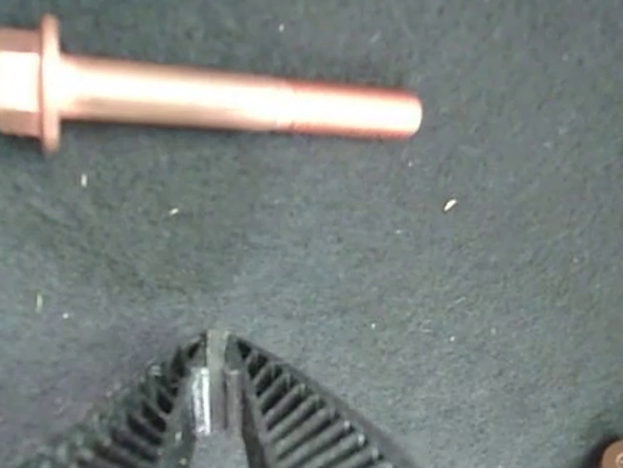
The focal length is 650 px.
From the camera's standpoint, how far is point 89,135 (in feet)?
0.50

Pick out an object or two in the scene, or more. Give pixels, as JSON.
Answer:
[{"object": "loose copper bolt", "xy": [207, 91]}]

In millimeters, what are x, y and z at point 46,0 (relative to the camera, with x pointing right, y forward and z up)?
(-59, 144, 51)

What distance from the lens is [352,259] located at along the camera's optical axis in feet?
0.62

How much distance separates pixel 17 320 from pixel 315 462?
0.09 meters

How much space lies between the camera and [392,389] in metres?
0.20

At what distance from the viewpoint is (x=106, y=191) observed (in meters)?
0.16

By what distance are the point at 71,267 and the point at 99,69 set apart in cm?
4.9

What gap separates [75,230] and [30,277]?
0.01 metres

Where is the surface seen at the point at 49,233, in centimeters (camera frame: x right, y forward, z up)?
(-6.2, 15.3, 0.0)

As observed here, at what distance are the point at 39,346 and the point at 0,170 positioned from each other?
1.71 inches

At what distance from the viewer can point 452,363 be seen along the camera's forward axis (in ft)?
0.69

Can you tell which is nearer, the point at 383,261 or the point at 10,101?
the point at 10,101

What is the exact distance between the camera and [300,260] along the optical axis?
7.17 inches

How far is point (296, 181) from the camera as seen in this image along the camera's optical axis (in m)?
0.18

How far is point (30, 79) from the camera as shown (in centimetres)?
13.0
